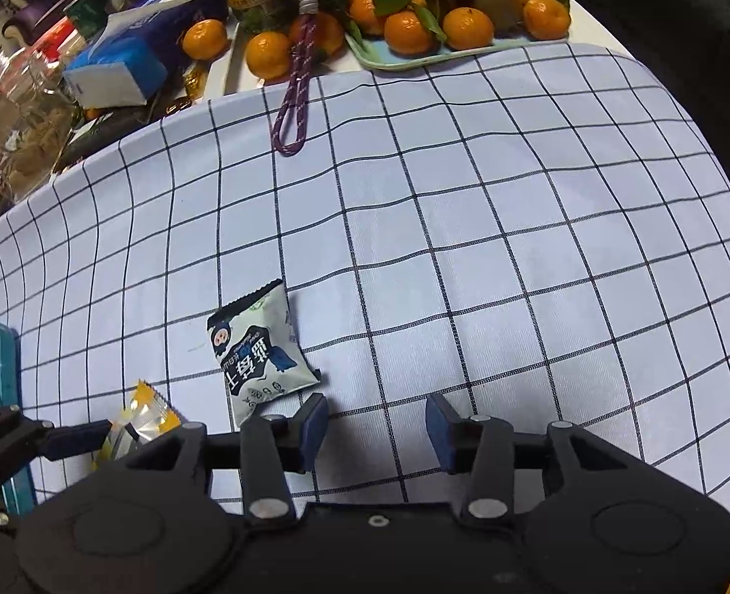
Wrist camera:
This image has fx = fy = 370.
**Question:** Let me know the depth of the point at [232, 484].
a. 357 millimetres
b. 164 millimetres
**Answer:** b

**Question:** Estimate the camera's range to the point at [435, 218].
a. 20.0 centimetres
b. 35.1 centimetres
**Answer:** a

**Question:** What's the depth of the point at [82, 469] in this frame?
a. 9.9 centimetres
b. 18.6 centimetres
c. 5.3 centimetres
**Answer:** b

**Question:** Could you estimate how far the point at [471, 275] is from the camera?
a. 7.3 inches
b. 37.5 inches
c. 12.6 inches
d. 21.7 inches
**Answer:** a

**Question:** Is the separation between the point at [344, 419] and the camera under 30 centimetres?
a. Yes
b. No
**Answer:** a

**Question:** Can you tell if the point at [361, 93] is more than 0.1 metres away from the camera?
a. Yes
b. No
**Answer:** a

